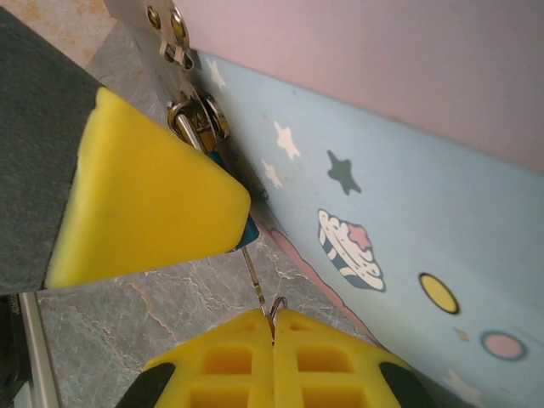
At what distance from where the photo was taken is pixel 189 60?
0.241 ft

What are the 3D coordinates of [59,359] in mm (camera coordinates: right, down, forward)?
(-187, 137, 284)

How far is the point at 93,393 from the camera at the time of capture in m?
0.246

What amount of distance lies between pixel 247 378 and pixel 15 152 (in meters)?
0.055

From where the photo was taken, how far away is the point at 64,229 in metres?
0.055

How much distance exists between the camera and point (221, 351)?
0.072 meters

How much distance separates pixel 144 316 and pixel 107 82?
343mm

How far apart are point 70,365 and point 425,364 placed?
0.309 meters

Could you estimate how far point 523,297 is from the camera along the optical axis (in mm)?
33

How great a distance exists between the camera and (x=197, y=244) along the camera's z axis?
0.238ft

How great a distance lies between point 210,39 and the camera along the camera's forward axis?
0.061 metres

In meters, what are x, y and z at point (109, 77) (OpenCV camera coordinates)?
(-0.225, -0.167, 0.446)

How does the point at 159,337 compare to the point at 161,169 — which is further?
the point at 159,337

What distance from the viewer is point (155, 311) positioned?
240 millimetres

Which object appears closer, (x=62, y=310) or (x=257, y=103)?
(x=257, y=103)

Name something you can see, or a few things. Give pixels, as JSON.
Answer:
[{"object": "key", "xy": [252, 270]}]

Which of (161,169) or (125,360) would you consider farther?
(125,360)
